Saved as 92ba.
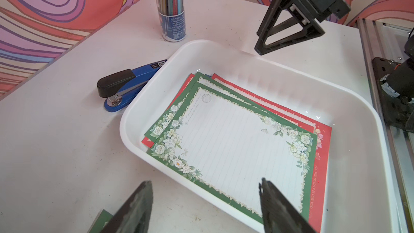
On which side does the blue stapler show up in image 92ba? left
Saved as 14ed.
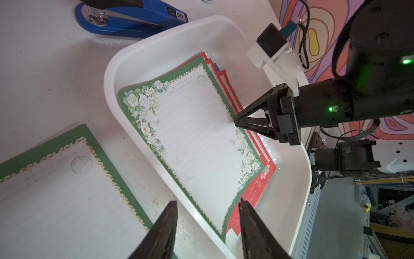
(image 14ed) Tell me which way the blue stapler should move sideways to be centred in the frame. right
